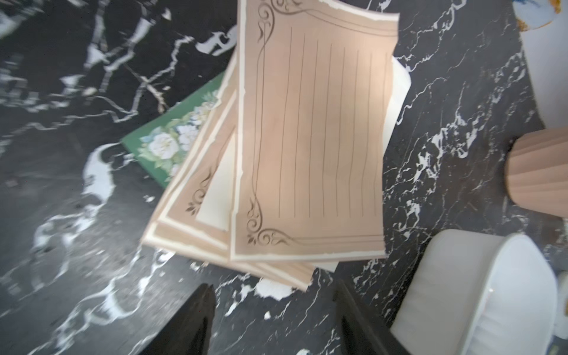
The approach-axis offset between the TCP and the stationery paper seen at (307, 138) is 3.8 inches.
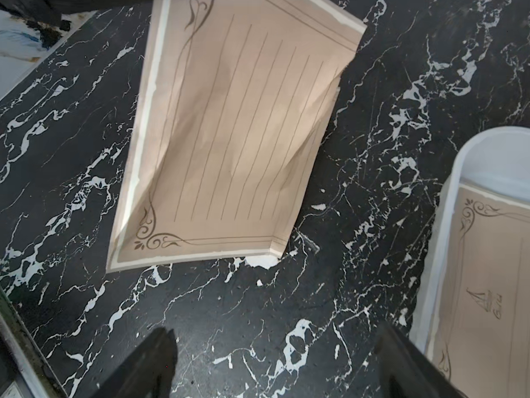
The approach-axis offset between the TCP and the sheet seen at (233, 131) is 4.6 inches.
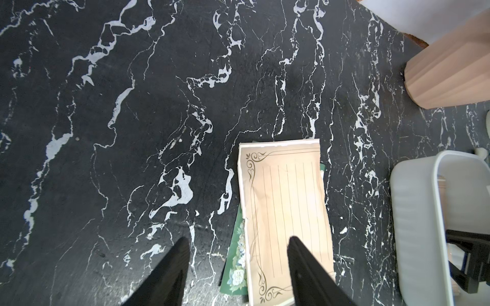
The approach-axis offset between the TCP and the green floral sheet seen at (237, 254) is 2.6 inches.
